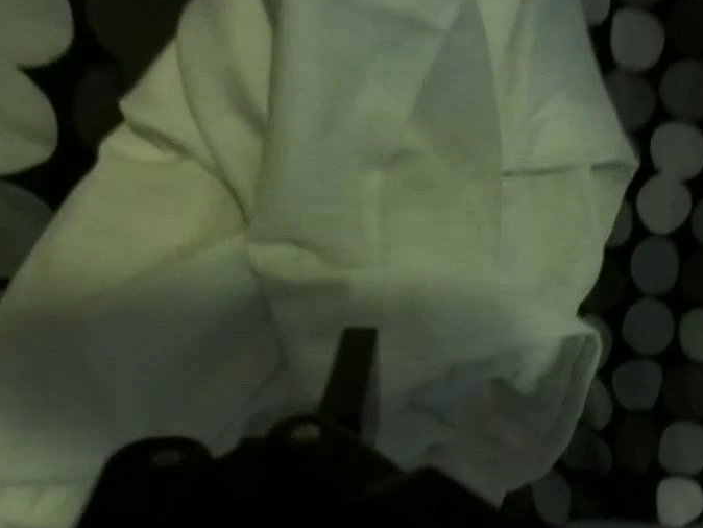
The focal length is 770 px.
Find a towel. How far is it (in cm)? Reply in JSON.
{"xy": [365, 165], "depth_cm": 25.5}
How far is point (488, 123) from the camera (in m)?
0.283
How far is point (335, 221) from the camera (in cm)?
25.5
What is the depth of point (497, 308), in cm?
27.5
